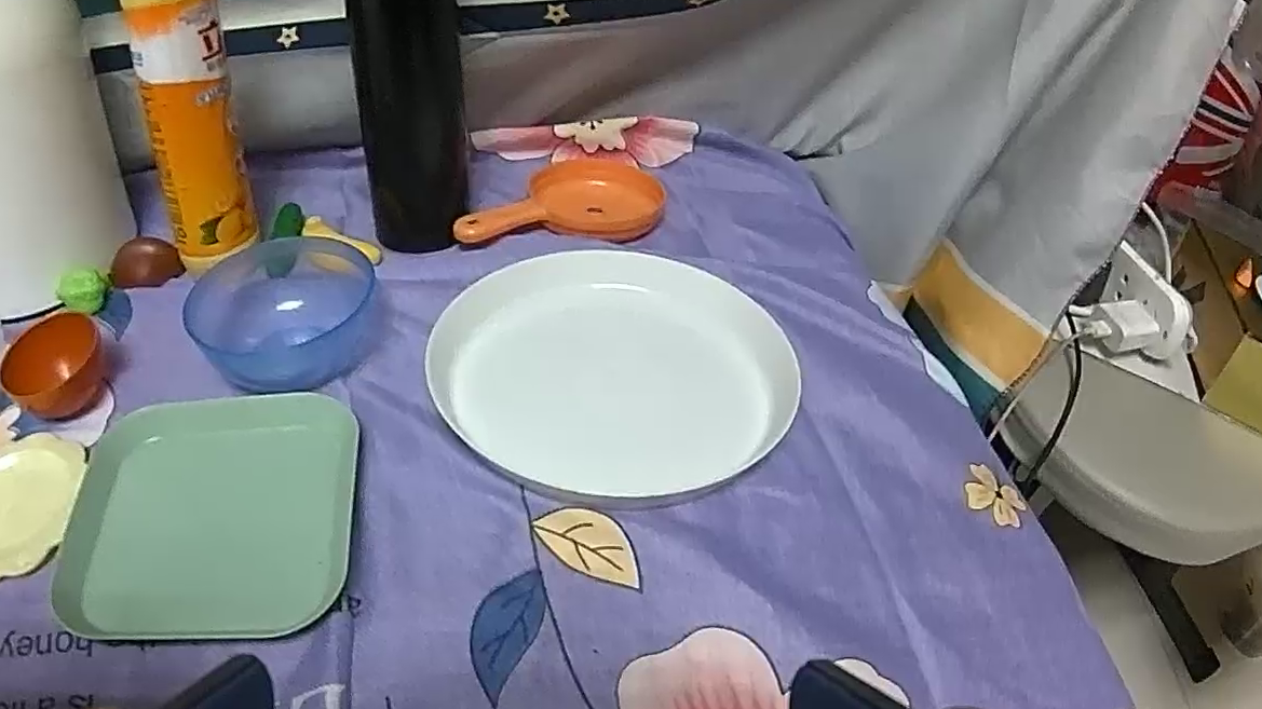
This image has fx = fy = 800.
width (the large white round plate near x=604, y=376): 19 centimetres
farther of the small yellow scalloped plate near x=3, y=516 and the blue bowl near x=285, y=312: The blue bowl
true distance the blue bowl near x=285, y=312 to the green square plate near x=214, y=516: 15 centimetres
viewer distance to the green square plate near x=214, y=516: 35 centimetres
distance camera to the large white round plate near x=604, y=376: 41 centimetres
